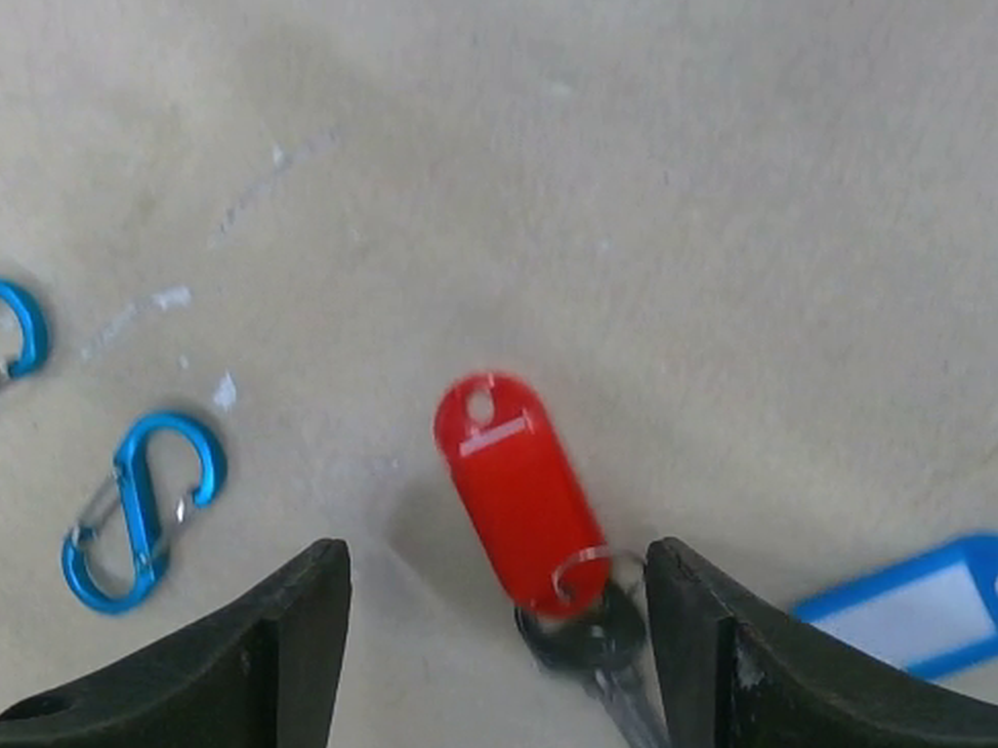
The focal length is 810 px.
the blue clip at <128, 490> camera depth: 170 millimeters.
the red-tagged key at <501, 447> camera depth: 152 millimeters.
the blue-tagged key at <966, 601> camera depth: 140 millimeters.
